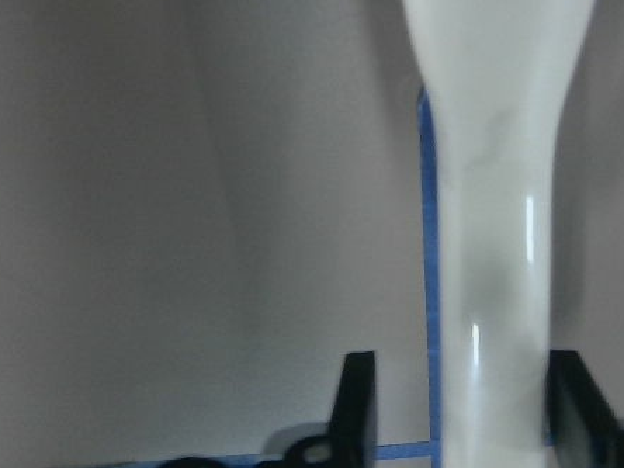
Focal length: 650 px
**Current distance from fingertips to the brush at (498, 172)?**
about 5.6 centimetres

